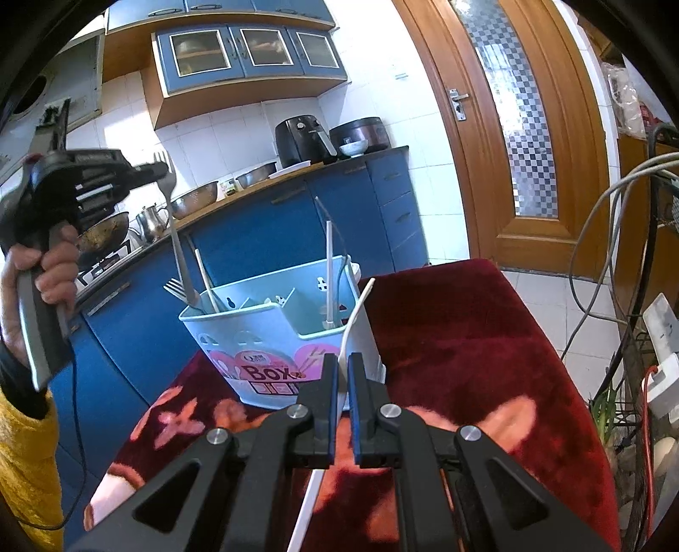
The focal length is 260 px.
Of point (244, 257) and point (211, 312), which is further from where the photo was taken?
point (244, 257)

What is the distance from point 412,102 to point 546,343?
144.8 centimetres

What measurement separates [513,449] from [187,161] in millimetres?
1422

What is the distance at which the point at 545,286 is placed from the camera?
1074 millimetres

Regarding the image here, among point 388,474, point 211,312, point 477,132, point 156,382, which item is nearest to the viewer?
point 388,474

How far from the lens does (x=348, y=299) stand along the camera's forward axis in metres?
0.23

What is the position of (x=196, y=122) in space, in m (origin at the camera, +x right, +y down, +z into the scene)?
(-0.724, -0.865, 0.946)

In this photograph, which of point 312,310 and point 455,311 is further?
point 455,311

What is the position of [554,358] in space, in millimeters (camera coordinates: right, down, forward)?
(228, 68, 203)

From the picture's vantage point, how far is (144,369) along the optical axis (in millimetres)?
558

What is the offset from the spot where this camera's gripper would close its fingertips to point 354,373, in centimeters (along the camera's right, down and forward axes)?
(0.4, -0.4, -2.6)

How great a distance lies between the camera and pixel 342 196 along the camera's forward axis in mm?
1031

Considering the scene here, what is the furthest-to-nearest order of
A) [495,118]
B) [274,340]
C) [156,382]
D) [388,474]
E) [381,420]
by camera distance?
[495,118] > [156,382] > [274,340] > [388,474] > [381,420]

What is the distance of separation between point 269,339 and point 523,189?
140.9cm

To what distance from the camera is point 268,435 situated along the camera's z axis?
6.6 cm

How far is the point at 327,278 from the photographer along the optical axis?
22.6 centimetres

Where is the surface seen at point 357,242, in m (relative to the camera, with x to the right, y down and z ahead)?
(0.075, -0.230, 1.135)

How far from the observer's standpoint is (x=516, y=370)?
0.707 ft

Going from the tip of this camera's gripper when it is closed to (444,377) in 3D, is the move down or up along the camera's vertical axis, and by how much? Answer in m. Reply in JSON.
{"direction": "down", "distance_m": 0.050}

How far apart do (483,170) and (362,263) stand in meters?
0.83

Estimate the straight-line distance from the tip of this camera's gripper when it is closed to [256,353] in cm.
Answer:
12.7

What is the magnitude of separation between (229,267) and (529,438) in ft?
2.59

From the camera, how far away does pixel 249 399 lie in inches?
11.60

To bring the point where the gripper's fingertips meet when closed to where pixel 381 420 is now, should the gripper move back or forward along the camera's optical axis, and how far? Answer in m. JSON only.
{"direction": "back", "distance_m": 0.055}

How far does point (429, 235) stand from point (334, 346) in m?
1.54

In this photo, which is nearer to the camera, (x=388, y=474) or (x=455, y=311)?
(x=388, y=474)

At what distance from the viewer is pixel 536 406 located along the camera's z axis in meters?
0.17
